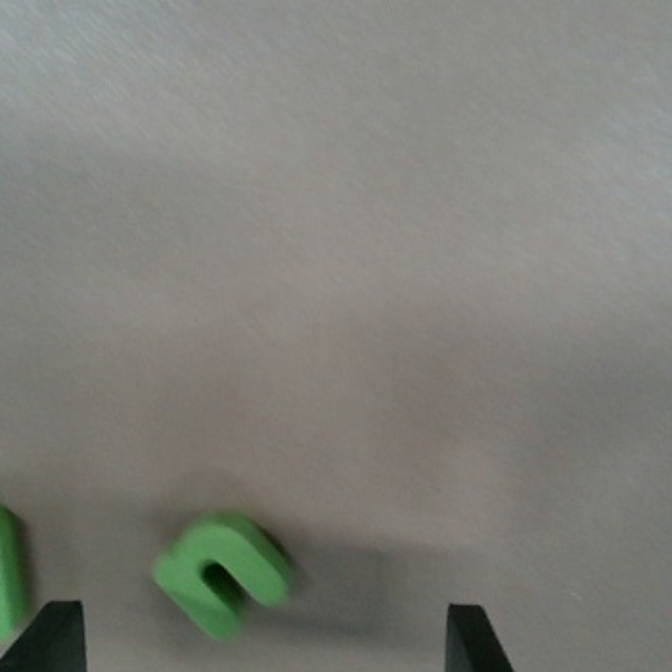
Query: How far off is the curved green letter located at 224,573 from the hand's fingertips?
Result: 2.0 centimetres
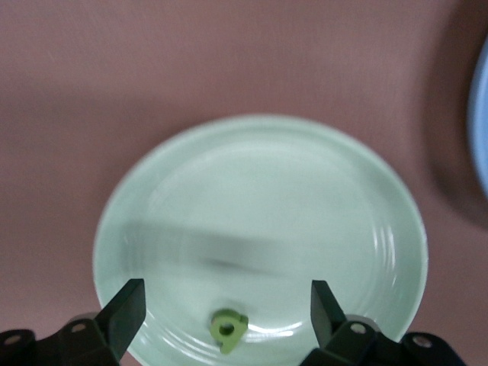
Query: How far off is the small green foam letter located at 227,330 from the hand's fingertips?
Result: 6.0 centimetres
